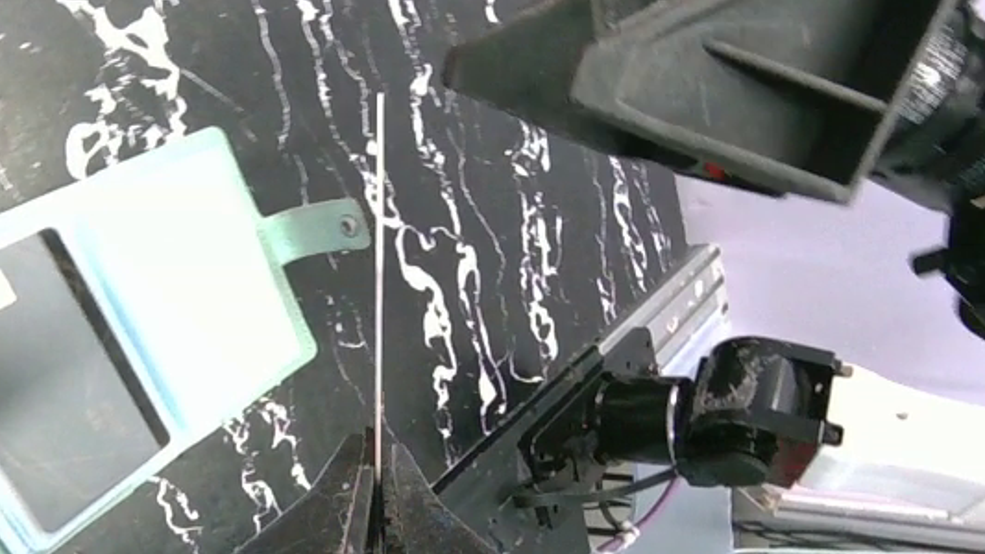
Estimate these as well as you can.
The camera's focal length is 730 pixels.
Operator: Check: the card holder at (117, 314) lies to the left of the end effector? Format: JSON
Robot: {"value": true}
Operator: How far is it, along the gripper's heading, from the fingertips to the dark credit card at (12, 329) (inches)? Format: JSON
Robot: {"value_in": 2.7}
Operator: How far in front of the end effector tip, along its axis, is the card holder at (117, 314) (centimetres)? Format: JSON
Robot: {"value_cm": 9.1}
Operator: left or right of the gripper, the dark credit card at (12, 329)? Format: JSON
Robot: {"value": "left"}
